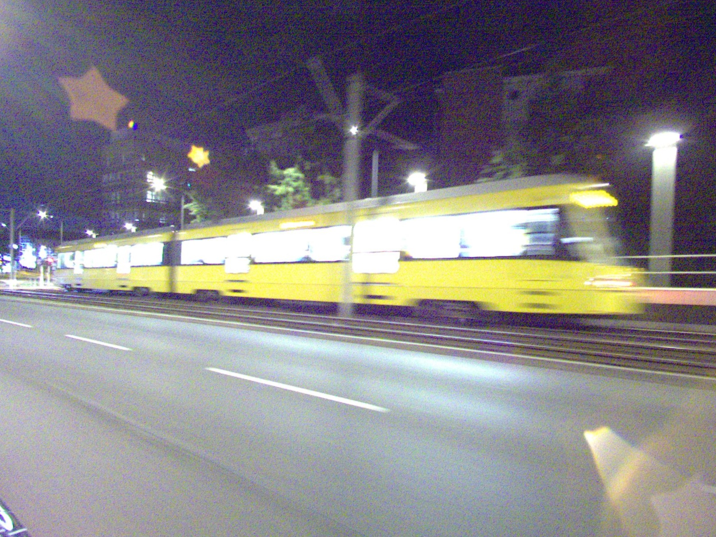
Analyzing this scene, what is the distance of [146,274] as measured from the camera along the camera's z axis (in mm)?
23907

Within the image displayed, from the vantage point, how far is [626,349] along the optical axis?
8.43 m

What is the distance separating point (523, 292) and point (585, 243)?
5.67 ft

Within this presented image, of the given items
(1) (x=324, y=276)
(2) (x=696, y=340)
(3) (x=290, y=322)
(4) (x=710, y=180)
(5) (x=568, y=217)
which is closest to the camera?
(2) (x=696, y=340)

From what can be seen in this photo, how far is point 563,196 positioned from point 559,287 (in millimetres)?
2039

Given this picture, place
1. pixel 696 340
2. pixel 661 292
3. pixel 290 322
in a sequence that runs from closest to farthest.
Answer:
pixel 696 340, pixel 661 292, pixel 290 322

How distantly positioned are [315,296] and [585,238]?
8.57 m

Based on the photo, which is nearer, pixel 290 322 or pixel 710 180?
pixel 290 322

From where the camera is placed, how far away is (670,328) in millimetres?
12123

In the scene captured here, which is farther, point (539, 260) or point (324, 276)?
point (324, 276)

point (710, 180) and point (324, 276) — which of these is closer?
point (324, 276)

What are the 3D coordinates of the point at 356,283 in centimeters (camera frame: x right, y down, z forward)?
(-5, 45, 1447)

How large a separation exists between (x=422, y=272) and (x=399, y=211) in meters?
1.96

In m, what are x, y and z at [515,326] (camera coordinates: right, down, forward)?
(3.99, 1.42, 11.75)

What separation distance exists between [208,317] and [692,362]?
1246 cm

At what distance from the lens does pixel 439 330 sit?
425 inches

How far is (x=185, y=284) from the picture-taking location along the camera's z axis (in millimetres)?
21255

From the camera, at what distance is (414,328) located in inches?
445

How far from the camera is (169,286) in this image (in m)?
22.3

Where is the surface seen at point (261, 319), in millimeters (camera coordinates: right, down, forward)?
(-3110, 1611, 14640)

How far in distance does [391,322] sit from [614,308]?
609cm

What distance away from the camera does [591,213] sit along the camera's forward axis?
34.0 feet

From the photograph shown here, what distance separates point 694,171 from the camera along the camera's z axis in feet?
89.1
